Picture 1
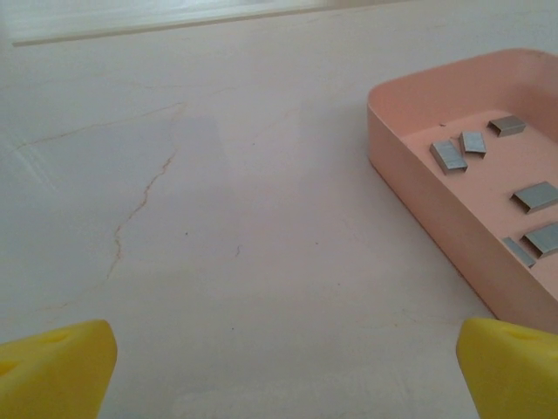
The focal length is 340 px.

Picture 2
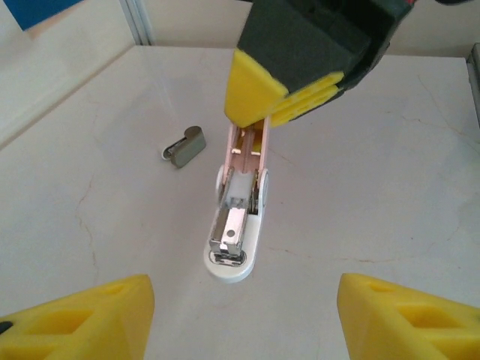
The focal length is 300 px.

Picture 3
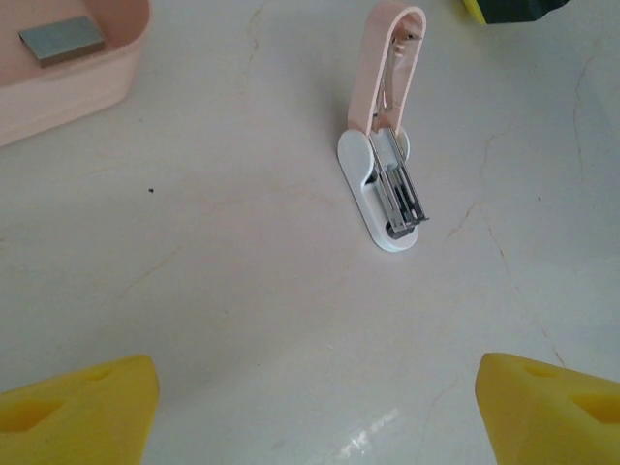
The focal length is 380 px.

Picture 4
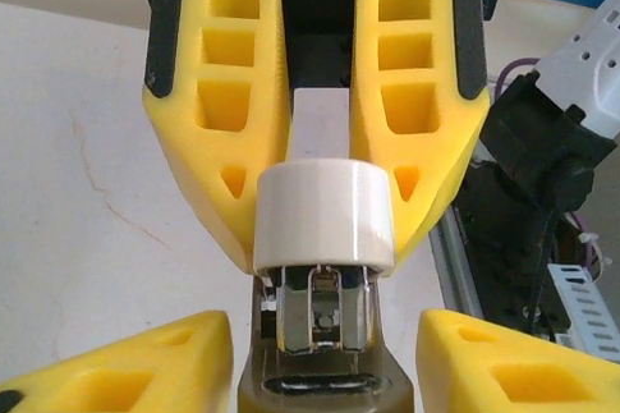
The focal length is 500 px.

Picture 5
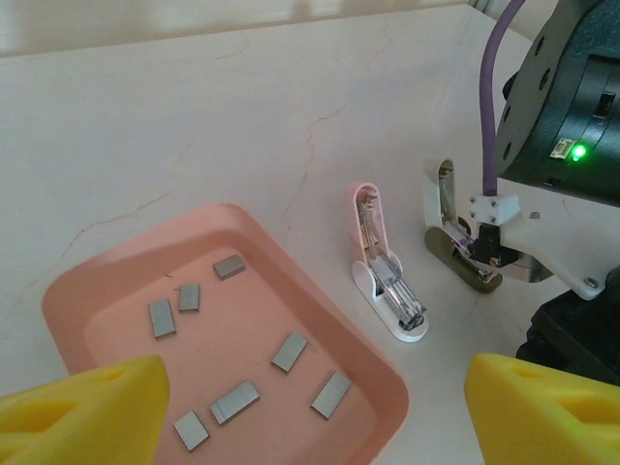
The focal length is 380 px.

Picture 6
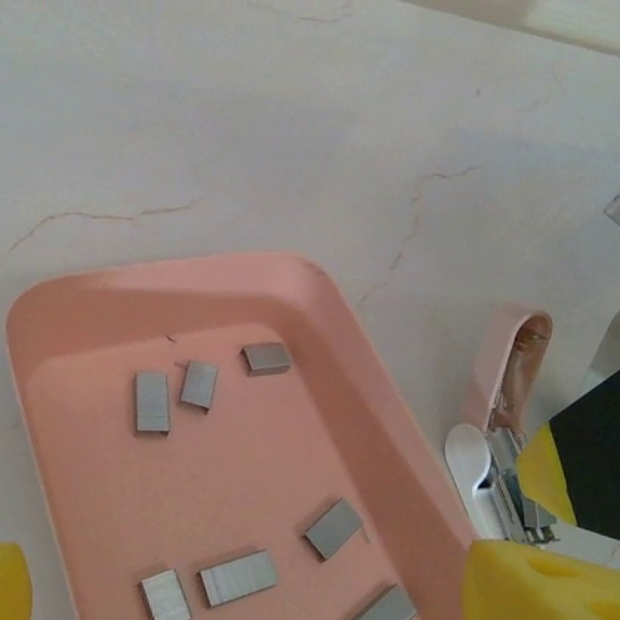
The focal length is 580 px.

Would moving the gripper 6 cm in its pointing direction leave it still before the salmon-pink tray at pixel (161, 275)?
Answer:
yes
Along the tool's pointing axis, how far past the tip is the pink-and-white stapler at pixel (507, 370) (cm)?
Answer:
14.4 cm
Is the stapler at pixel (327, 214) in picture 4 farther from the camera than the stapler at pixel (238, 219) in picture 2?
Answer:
no
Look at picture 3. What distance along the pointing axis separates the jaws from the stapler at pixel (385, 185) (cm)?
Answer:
11.0 cm
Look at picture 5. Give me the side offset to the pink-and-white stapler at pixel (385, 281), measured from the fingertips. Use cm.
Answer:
right by 4.9 cm
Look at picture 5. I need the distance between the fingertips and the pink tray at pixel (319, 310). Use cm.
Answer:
14.1 cm
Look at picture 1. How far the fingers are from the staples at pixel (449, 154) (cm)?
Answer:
17.2 cm
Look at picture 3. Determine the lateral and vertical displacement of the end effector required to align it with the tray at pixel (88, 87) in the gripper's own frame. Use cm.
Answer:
left by 7.9 cm; up by 6.0 cm
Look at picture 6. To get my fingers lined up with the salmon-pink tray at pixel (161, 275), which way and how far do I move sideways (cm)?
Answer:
left by 3.1 cm
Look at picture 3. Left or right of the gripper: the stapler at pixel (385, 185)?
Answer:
right
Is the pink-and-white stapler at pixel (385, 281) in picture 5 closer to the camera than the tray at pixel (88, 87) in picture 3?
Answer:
no
